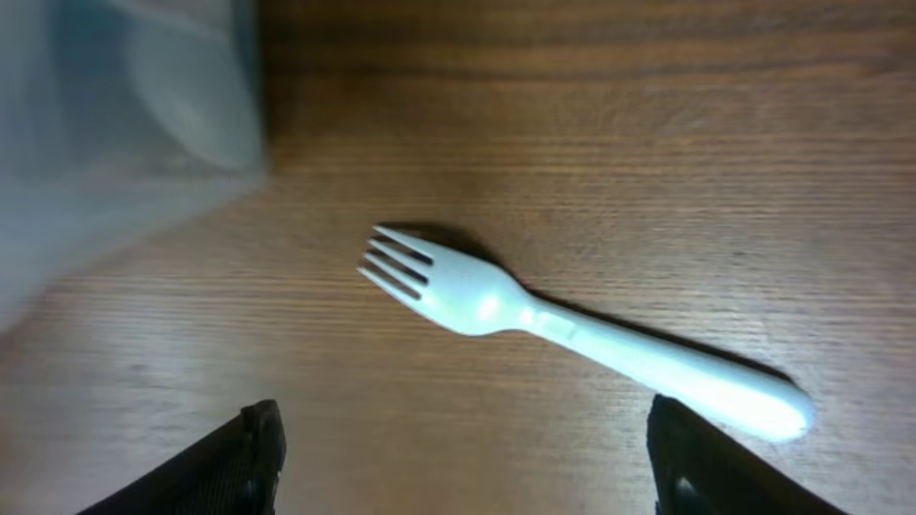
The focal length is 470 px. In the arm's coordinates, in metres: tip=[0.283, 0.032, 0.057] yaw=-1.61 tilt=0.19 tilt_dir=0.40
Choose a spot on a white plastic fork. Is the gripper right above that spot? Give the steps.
White plastic fork: at (473, 299)
Spot straight below the gripper: (469, 316)
Gap right in the image ≈ 0.001 m
Gap up in the image ≈ 0.005 m
Image right, in the arm's axes = (cos(yaw), sin(yaw)) = (cos(-1.61), sin(-1.61)) = (-0.039, -0.999)
Image up, in the arm's axes = (-sin(yaw), cos(yaw)) = (0.999, -0.039)
Move = gap right · image right + gap up · image up = 0.001 · (-0.039, -0.999) + 0.005 · (0.999, -0.039) = (0.005, -0.001) m
Target = tip + move = (0.283, 0.032) + (0.005, -0.001) = (0.288, 0.031) m
Length of the move = √(0.005² + (-0.001)²) = 0.005 m
Lined up (within 0.02 m)? 0.005 < 0.02, so yes
